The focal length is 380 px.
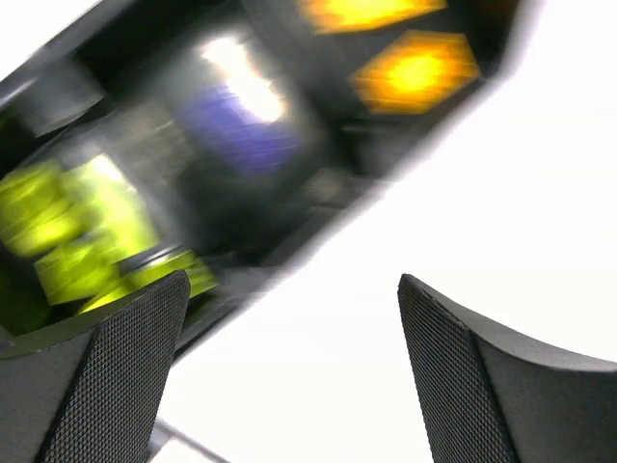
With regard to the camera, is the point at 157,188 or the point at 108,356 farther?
the point at 157,188

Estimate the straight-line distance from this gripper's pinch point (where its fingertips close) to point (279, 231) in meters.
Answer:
0.143

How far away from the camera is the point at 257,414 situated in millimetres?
326

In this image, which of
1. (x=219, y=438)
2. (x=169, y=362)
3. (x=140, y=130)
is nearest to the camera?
(x=169, y=362)

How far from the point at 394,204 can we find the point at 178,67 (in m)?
0.189

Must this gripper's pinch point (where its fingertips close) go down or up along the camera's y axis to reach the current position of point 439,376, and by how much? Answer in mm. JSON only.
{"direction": "down", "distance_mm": 22}

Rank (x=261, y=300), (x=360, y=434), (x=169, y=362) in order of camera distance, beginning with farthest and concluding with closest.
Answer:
(x=360, y=434), (x=261, y=300), (x=169, y=362)

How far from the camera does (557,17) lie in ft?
0.975

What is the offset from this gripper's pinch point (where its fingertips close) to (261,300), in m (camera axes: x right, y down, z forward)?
(-0.031, 0.036, 0.155)

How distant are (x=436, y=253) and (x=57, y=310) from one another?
11.61 inches

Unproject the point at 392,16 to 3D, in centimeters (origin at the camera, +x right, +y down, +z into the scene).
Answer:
(5.9, -14.8, 25.6)

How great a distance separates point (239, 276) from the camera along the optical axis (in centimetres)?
24.7

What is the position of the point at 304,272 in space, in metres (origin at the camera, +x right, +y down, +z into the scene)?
(-0.002, 0.031, 0.305)

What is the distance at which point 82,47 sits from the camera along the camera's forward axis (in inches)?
7.15

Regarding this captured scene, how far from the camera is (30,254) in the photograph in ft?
0.848

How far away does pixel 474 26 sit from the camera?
24.8 cm

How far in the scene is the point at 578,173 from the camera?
33.0 centimetres

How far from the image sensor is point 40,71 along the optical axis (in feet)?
0.579

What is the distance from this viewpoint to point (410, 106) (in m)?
0.256

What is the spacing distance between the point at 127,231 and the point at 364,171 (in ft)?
0.561

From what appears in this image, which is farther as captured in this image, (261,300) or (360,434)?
(360,434)

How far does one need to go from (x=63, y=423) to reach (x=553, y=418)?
90mm

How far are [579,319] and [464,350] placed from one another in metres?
0.366

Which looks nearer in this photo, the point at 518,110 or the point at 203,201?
the point at 203,201

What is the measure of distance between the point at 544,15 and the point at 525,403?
1.124 feet

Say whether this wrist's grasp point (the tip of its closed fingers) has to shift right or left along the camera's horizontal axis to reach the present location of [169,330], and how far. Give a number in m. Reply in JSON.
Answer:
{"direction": "left", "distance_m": 0.042}

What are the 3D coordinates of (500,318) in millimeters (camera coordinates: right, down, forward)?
(180, 79, 348)
